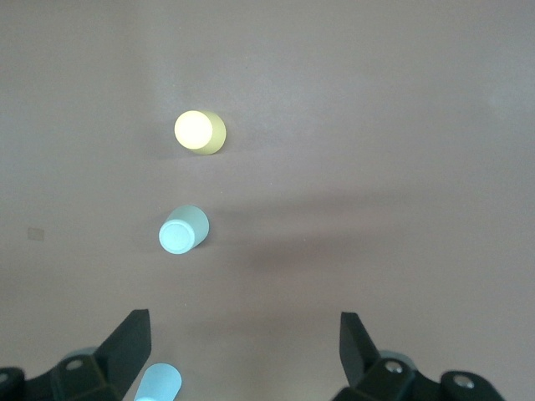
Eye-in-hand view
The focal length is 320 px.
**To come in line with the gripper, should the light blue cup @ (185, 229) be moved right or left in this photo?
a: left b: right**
b

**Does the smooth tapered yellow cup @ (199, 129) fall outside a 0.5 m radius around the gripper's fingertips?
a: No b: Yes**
a

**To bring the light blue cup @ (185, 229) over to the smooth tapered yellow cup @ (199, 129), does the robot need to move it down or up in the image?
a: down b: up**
b

